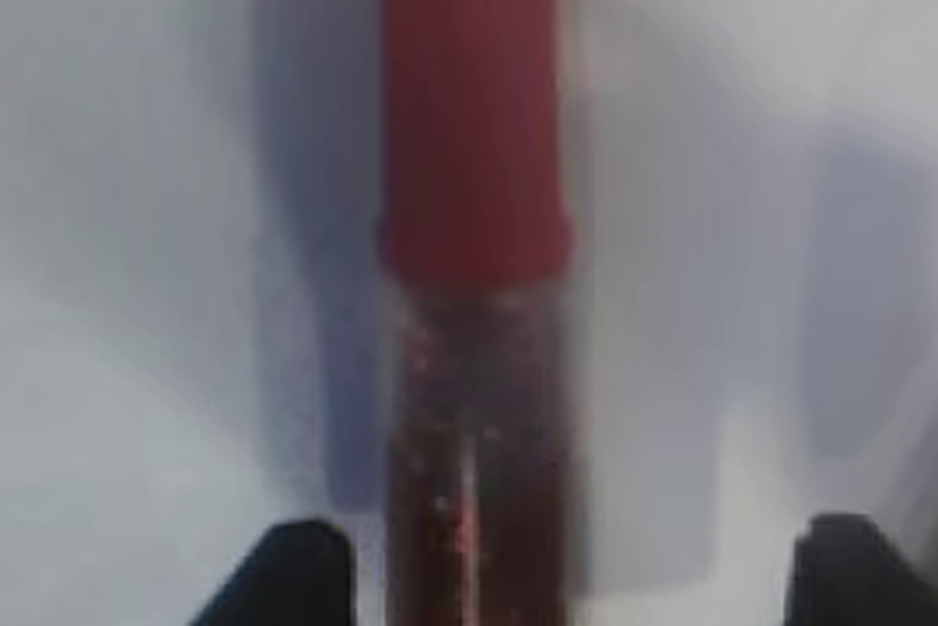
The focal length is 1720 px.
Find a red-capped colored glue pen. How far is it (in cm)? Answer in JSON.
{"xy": [474, 159], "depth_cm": 11.5}
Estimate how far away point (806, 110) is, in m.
0.126
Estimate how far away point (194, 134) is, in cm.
12.3
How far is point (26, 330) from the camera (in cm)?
12.7
